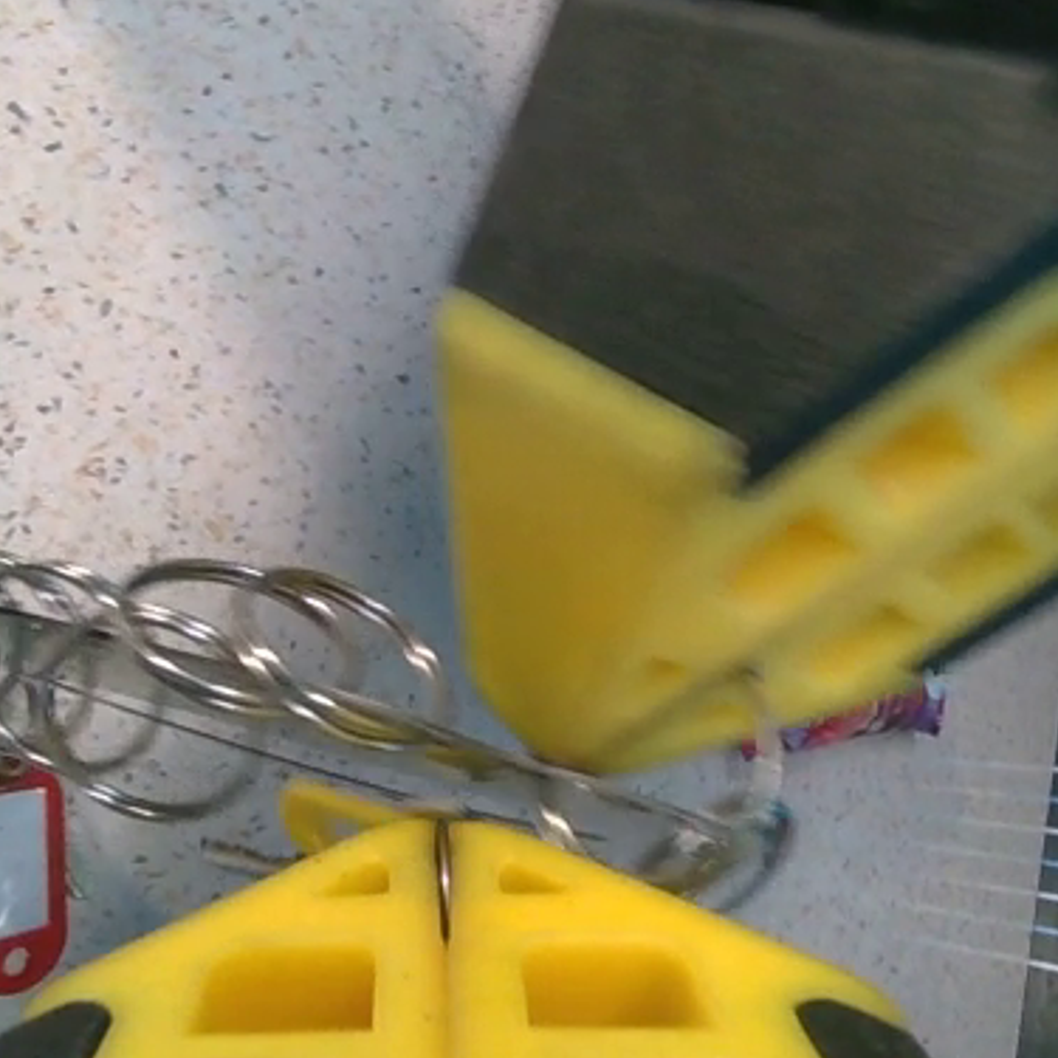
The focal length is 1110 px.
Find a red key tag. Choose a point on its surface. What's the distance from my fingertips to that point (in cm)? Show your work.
Where the fingertips would meet: at (446, 878), depth ≈ 9.3 cm
Red key tag: at (9, 811), depth ≈ 22.9 cm
Forward = object depth − fingertip depth = 22.9 − 9.3 = 13.6 cm
Right of the fingertips ≈ -8.9 cm
Down from the fingertips ≈ 3.7 cm
Straight-line distance = √(forward² + right² + down²) = √(13.6² + (-8.9)² + 3.7²) = 16.7 cm
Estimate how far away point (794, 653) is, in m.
0.096
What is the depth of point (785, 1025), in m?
0.060
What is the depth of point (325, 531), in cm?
29.6
